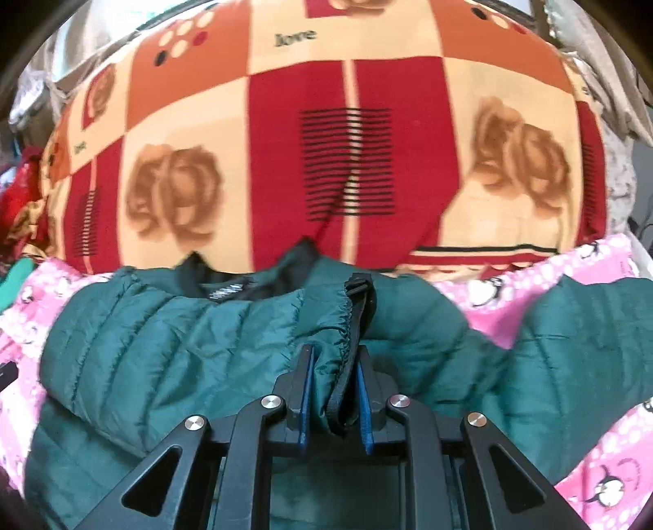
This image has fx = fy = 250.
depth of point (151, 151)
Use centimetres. 27.1
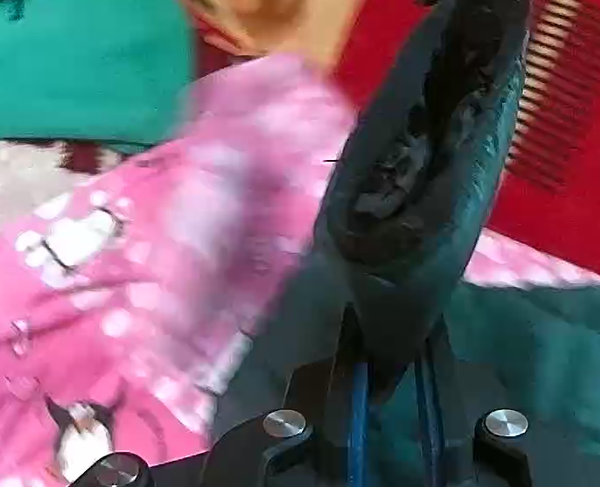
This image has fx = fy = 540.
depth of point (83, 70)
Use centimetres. 27.5
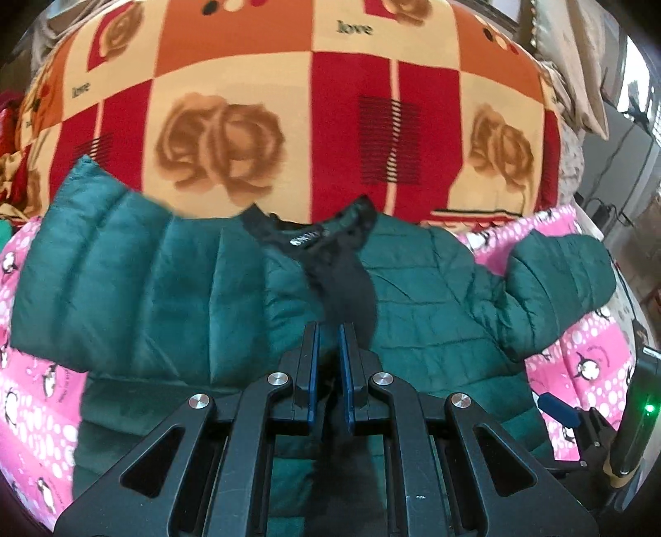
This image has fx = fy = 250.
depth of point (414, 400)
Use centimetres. 6.3
